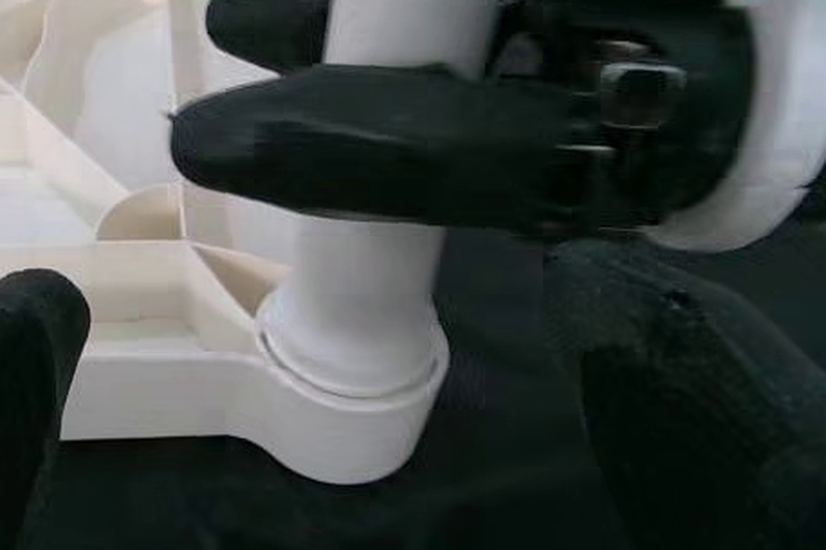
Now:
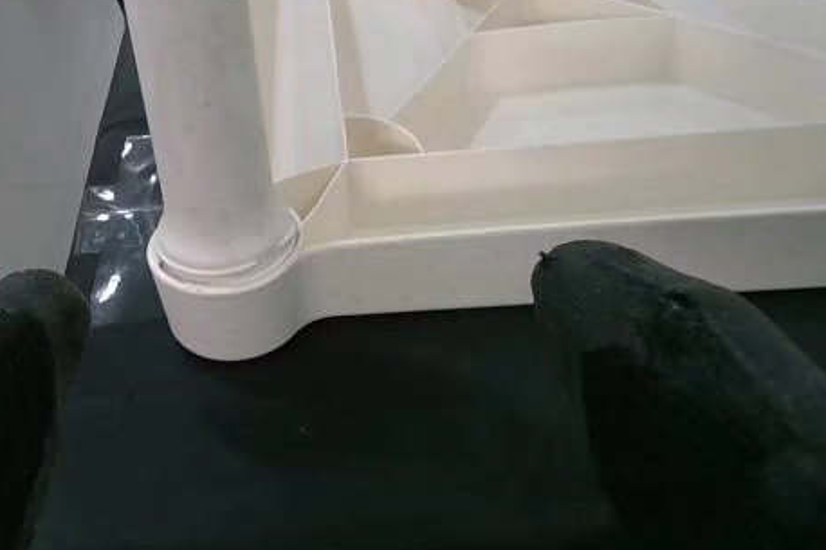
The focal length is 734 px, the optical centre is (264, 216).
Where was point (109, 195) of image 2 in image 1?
out of view
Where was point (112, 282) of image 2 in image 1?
out of view
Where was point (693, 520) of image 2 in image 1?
on the gripper
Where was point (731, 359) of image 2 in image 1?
on the gripper
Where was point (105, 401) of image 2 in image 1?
out of view
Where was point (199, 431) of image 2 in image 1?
out of view
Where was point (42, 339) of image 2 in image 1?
on the gripper
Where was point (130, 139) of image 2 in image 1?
out of view
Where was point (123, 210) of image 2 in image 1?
out of view
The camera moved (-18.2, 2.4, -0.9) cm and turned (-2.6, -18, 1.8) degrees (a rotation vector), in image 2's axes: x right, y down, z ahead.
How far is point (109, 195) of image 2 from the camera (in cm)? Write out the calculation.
In image 1: out of view, so can't triangulate
Depth ~ 32.8 cm
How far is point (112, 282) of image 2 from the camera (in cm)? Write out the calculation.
In image 1: out of view, so can't triangulate
Depth ~ 27.3 cm
